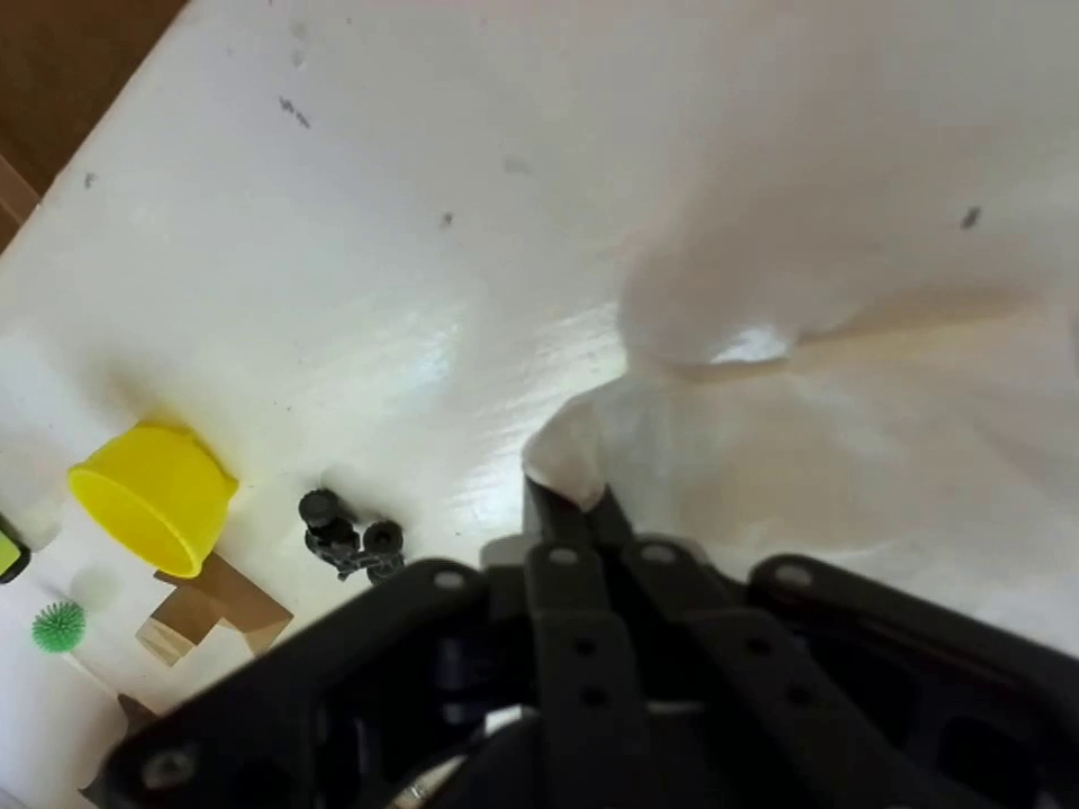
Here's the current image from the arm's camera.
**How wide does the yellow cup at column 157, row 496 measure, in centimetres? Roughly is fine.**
~5 centimetres.

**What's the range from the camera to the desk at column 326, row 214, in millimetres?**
~188 millimetres.

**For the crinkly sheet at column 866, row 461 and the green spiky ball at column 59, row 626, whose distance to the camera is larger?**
The green spiky ball.

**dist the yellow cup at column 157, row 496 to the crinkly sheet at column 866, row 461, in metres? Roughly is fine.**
~0.22 metres.

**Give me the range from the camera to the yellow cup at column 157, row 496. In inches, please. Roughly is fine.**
~11 inches.

